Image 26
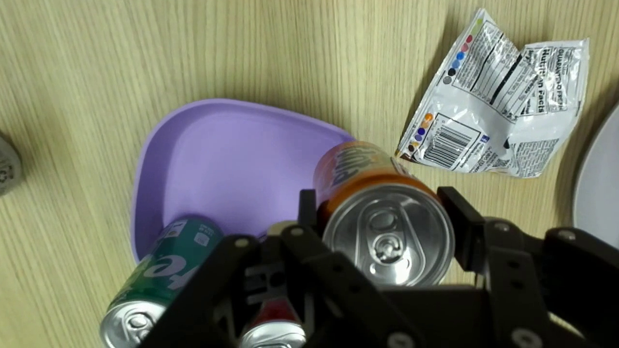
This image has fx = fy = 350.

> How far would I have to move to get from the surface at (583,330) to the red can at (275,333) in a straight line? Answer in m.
Looks like 0.159 m.
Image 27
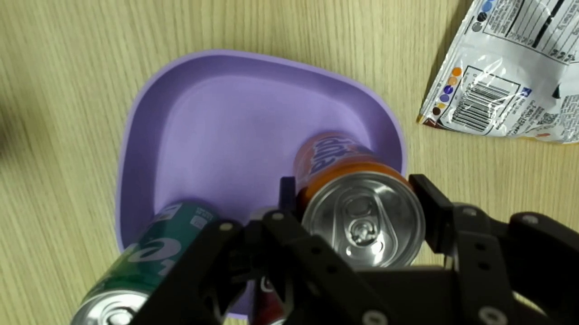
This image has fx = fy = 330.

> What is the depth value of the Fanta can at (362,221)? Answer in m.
I'd estimate 0.136 m.
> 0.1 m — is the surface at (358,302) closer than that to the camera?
Yes
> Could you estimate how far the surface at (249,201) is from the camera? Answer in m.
The depth is 0.252 m.
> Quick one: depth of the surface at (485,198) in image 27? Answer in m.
It's roughly 0.265 m from the lens.
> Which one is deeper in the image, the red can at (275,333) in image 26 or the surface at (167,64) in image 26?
The surface at (167,64) in image 26 is deeper.
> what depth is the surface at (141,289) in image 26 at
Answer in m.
Close to 0.202 m.
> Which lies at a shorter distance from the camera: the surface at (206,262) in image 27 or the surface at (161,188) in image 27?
The surface at (206,262) in image 27 is in front.
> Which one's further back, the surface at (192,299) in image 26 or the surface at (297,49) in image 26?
the surface at (297,49) in image 26
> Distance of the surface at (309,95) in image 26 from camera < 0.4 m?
Yes
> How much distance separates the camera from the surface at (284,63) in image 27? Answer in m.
Around 0.213 m.
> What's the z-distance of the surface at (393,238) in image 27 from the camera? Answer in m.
Around 0.137 m.
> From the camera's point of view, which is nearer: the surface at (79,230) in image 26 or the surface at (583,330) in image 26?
The surface at (583,330) in image 26, by the look of it.
